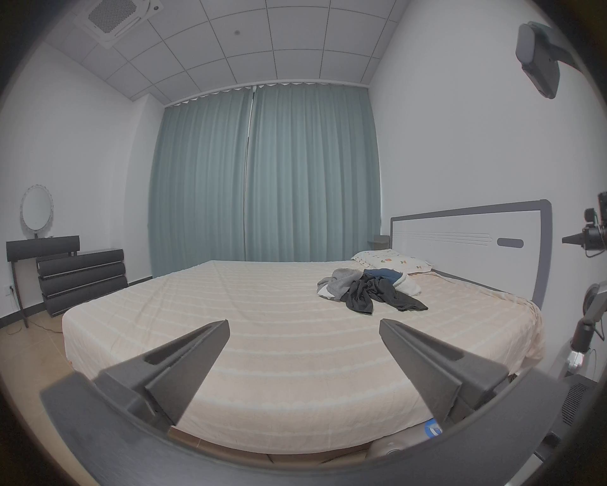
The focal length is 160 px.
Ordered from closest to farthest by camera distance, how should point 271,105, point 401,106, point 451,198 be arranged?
1. point 451,198
2. point 401,106
3. point 271,105

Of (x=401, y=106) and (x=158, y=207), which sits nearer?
(x=401, y=106)

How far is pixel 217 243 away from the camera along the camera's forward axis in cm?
193.8

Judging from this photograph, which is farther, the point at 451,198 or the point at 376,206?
the point at 376,206

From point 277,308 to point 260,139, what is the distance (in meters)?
2.045

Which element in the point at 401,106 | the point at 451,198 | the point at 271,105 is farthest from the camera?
the point at 271,105

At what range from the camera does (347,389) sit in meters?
0.254

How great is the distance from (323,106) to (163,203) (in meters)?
2.635

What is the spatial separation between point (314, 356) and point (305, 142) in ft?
7.060

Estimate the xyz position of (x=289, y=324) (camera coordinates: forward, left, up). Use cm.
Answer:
(51.2, 4.3, -27.3)

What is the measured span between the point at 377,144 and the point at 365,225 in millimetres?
1120

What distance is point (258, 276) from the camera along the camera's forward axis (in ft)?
3.576

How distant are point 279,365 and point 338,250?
1725 mm

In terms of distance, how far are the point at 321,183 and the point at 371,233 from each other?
0.900 metres

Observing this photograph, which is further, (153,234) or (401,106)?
(153,234)

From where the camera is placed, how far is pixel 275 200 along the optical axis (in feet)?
6.274

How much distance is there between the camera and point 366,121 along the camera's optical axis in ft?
6.050

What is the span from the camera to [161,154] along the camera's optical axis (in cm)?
183.7

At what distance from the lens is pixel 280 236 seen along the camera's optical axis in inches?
76.49

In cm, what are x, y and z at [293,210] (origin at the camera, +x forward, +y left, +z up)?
(192.4, 10.9, 38.4)

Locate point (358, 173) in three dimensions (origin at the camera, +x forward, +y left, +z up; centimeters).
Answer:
(191.1, -70.7, 86.4)

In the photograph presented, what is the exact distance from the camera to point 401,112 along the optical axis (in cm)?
122.2

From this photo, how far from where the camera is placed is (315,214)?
1933 mm
